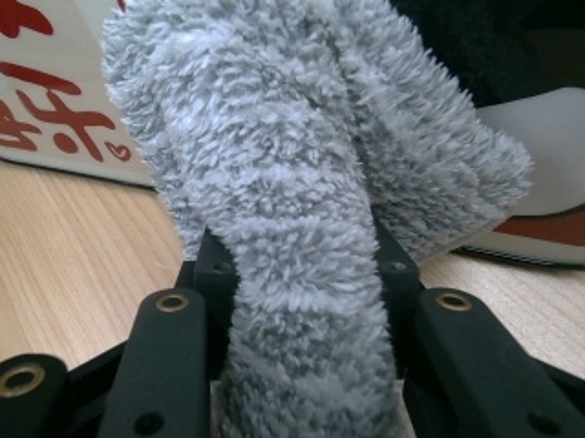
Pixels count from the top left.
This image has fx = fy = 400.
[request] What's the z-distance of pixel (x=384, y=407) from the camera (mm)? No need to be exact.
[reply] 73
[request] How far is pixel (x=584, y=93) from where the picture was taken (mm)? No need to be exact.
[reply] 89
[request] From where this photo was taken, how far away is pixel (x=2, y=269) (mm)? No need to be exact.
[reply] 188
